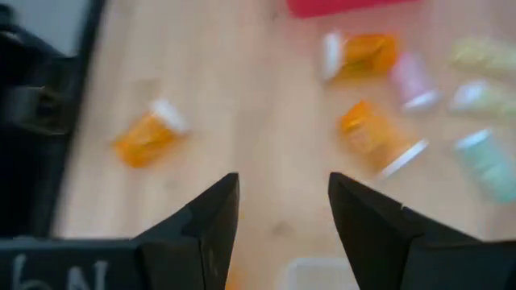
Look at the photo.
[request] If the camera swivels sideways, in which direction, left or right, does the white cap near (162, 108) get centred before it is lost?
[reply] Left.
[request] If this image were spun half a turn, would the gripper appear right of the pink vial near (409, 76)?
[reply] Yes.
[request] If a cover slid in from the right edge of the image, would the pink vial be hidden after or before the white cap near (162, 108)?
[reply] Before.
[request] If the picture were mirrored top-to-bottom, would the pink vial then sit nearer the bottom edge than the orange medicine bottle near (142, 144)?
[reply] Yes.
